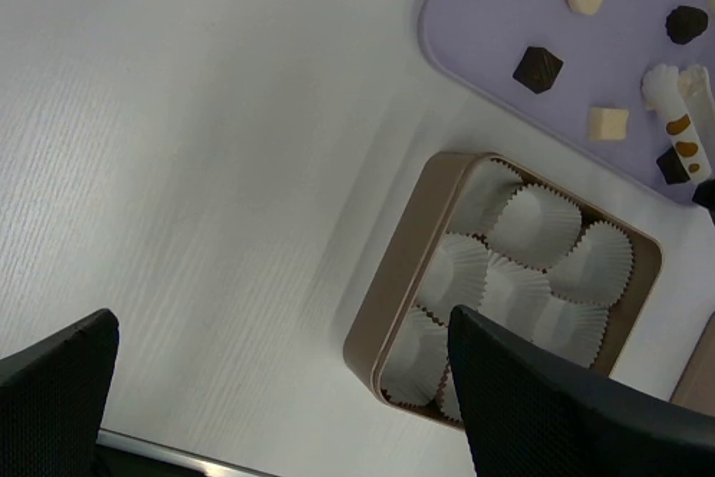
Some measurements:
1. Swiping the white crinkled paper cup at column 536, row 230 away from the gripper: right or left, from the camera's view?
Right
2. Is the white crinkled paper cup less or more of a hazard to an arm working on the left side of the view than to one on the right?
Less
